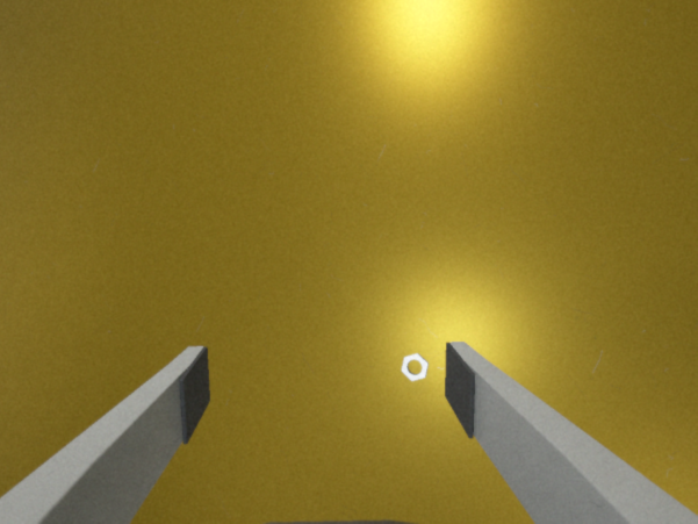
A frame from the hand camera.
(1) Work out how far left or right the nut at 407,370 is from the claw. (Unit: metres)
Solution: 0.056 right
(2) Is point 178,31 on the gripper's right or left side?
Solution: left
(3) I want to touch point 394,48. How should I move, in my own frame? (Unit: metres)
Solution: 0.057 right, 0.183 up, 0.222 forward
